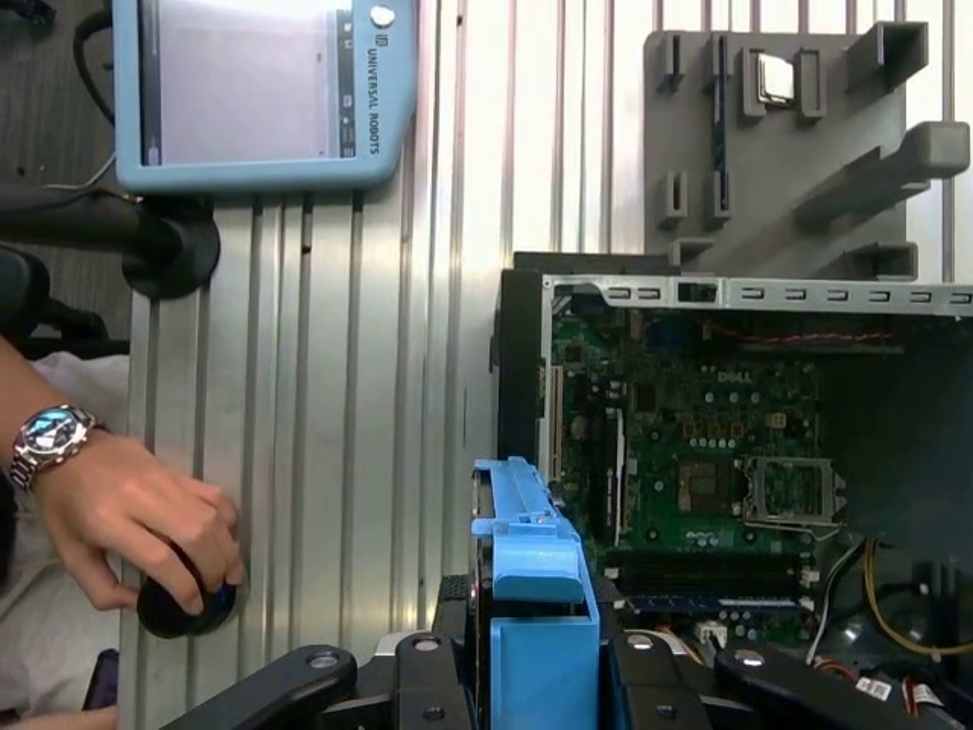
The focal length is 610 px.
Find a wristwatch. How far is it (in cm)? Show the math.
Position in the image: (46, 440)
Endpoints: (29, 419), (63, 461)
Size in the image = √((63 − 29)² + (461 − 419)²) = 54 px
True size ≈ 4.0 cm
Distance = focal length × true size ÷ size in the image = 610 × 4.0 ÷ 54 = 45.2 cm
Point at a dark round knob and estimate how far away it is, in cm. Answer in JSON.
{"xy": [160, 612], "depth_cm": 41.8}
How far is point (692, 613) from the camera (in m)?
0.44
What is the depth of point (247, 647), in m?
0.47
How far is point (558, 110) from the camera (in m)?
0.49
